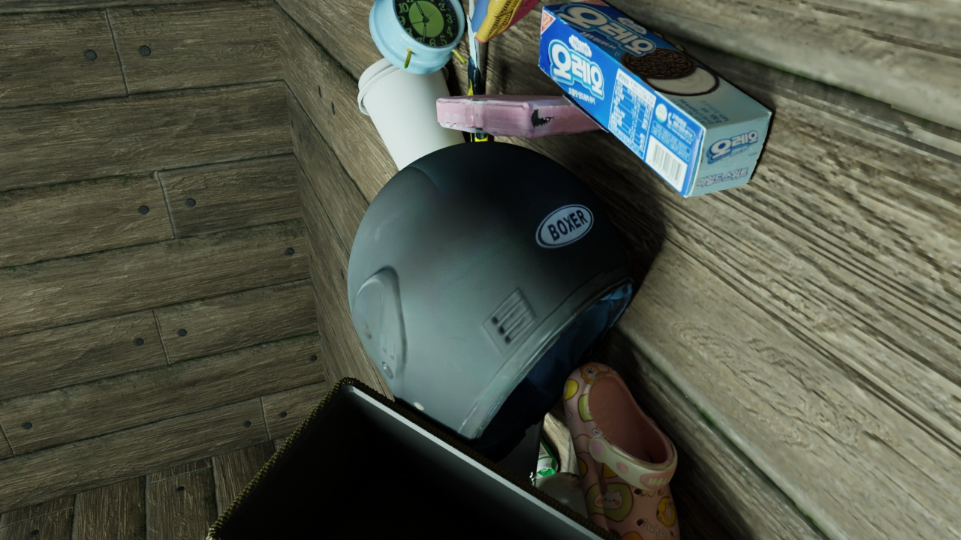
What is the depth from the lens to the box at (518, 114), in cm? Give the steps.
Edges: (437, 120), (597, 124)
Real size parallel to the image plane ≈ 16.1 cm
Size in pixels = √((597 − 437)² + (124 − 120)²) = 160 px
Focal length ≈ 690 px
Depth = focal length × real size ÷ size in pixels = 690 × 16.1 ÷ 160 = 69.4 cm
